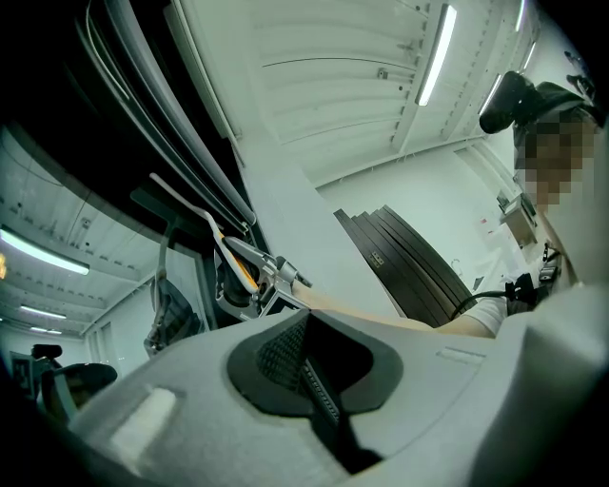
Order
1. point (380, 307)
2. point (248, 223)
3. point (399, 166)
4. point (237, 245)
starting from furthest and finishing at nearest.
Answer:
point (399, 166)
point (248, 223)
point (380, 307)
point (237, 245)

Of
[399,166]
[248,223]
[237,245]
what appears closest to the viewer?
[237,245]

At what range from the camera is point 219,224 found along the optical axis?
31.8 centimetres

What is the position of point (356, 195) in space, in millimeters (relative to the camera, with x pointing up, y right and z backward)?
(626, 672, -1869)

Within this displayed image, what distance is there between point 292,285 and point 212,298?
0.859 ft

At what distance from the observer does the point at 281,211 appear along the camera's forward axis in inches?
18.72

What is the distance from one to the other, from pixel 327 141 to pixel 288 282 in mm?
1735

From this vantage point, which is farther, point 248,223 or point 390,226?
point 390,226

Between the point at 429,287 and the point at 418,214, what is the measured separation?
163.3cm

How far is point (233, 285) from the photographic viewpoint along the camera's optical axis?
0.212 m

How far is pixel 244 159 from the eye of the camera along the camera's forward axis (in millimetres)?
603

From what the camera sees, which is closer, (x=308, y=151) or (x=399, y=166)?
(x=308, y=151)

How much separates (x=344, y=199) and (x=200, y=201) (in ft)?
6.023

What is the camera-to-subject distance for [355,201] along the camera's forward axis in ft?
6.040

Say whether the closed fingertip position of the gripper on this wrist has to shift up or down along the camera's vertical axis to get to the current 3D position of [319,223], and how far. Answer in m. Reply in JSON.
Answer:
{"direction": "up", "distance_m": 0.111}

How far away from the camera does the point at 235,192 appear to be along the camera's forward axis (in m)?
0.338

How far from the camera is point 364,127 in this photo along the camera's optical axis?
4.739 feet

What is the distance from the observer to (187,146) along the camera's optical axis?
0.172 metres

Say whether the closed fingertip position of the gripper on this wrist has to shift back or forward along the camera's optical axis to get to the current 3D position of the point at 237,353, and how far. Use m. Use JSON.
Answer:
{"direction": "back", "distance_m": 0.057}

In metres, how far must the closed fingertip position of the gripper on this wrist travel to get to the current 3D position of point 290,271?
0.138

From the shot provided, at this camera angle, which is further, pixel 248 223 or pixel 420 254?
pixel 420 254

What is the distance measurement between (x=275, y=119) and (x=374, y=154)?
161.3 centimetres

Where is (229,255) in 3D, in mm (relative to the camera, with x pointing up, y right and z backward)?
(-24, -128, -220)

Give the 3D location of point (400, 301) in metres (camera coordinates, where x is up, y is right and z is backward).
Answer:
(-0.226, 0.347, -0.460)

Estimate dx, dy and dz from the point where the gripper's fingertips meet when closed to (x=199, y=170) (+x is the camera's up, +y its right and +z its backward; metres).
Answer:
(0.182, -0.206, -0.102)

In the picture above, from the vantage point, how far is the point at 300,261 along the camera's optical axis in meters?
0.406

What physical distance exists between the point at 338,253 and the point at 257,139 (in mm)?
772
